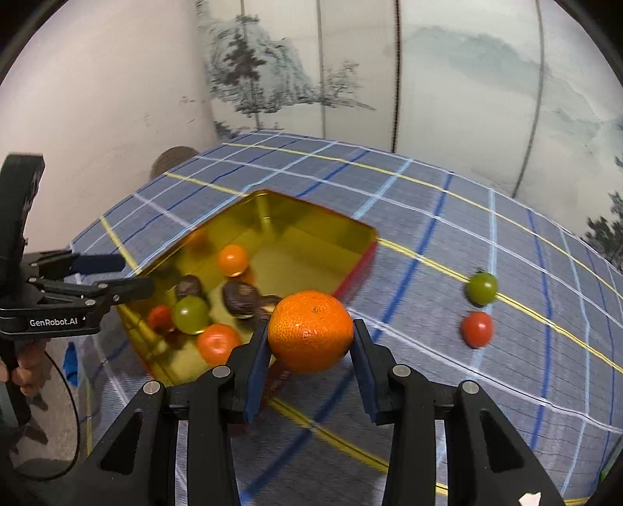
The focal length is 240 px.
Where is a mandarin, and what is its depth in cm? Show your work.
Location: (310, 325)
Opposite edges: (268, 331), (353, 331)
Size in the image = 353 − 268 = 85 px
True size ≈ 3.8 cm
Distance = focal length × true size ÷ size in the image = 240 × 3.8 ÷ 85 = 10.7 cm
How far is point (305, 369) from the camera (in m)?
0.101
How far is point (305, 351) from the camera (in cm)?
9.7
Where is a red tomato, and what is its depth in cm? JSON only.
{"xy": [477, 327], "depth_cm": 17.3}
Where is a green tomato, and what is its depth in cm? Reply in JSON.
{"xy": [481, 290], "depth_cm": 20.1}
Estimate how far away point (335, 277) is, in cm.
25.5
